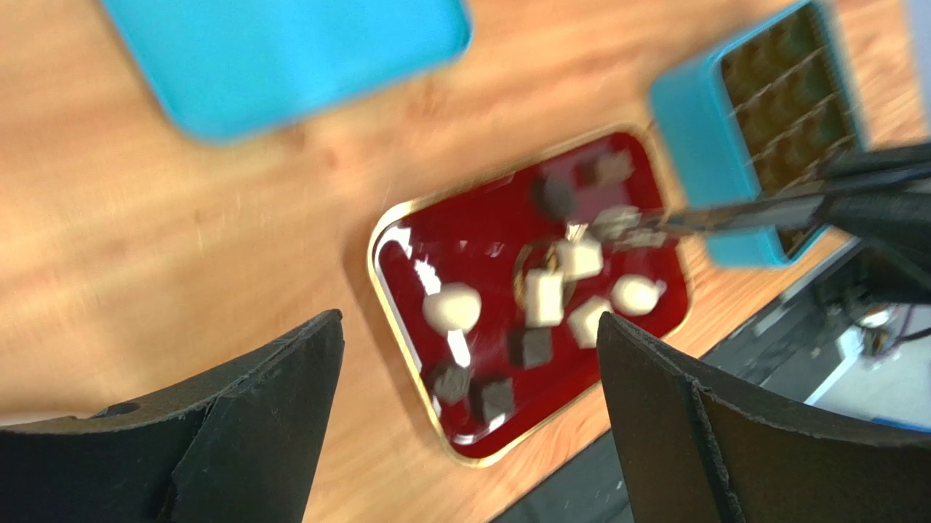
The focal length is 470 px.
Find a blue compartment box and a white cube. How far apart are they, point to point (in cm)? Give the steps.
Blue compartment box: pixel (754, 104), depth ≈ 38.3 cm
White cube: pixel (586, 314), depth ≈ 34.1 cm
Difference across the image ≈ 22.4 cm
Depth difference = 38.3 - 34.1 = 4.2 cm
Straight-line distance = √(difference across the image² + depth difference²) = √(22.4² + 4.2²) = 22.8 cm
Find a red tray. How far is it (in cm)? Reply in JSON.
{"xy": [451, 237], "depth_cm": 30.3}
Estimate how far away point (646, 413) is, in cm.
10.5
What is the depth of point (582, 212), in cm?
35.2
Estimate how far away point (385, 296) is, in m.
0.283
